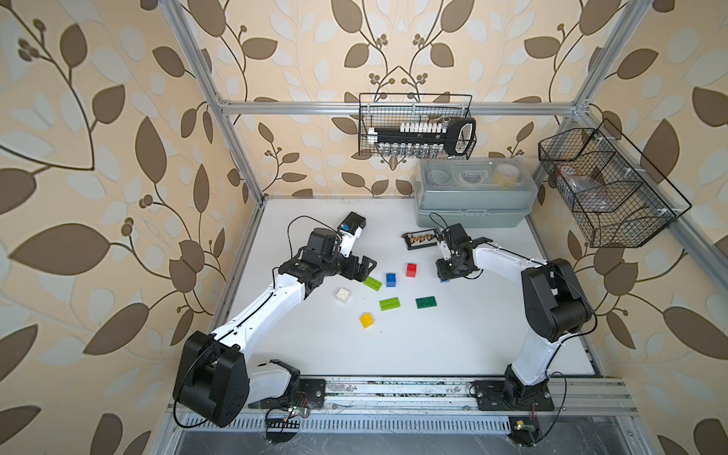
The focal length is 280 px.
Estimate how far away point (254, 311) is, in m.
0.483
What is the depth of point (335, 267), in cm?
69.8
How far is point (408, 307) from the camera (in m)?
0.914
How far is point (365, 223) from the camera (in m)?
1.121
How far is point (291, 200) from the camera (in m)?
1.242
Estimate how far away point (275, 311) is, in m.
0.502
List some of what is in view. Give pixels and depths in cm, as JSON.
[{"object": "yellow lego brick", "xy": [366, 318], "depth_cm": 86.9}, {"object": "white lego brick", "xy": [342, 295], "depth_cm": 90.4}, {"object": "lime lego brick", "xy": [389, 304], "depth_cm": 91.6}]
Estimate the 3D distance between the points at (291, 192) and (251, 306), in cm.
82.5
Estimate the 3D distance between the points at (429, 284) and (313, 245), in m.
0.502
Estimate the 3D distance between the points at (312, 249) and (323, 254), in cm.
3.0
